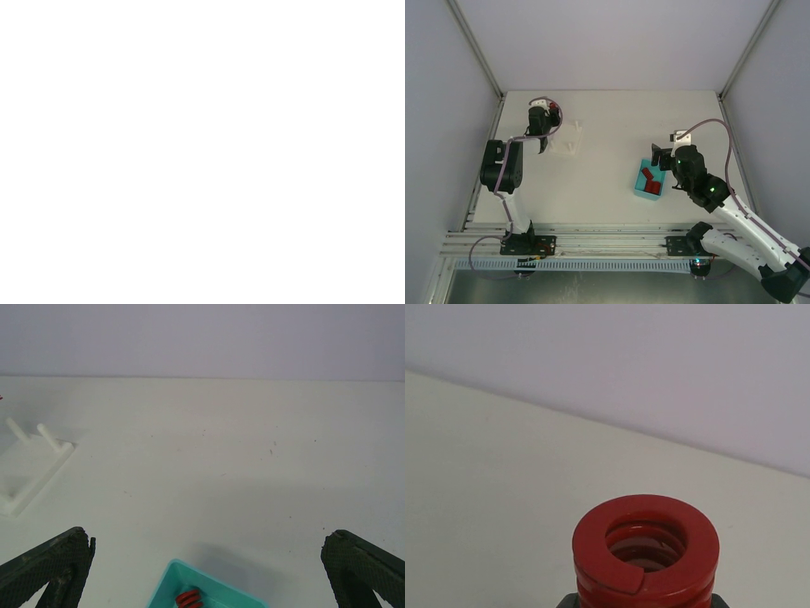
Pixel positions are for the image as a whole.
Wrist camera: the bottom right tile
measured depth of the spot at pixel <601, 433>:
33.1 centimetres.
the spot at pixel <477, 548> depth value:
22.0 centimetres.
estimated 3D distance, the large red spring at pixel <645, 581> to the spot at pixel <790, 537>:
28.7 centimetres.
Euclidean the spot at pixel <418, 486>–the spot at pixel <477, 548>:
5.9 centimetres.
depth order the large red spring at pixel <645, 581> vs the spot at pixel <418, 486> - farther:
The spot at pixel <418, 486>.
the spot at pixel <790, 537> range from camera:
30.3 centimetres.
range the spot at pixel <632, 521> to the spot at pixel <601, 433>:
24.9 centimetres.
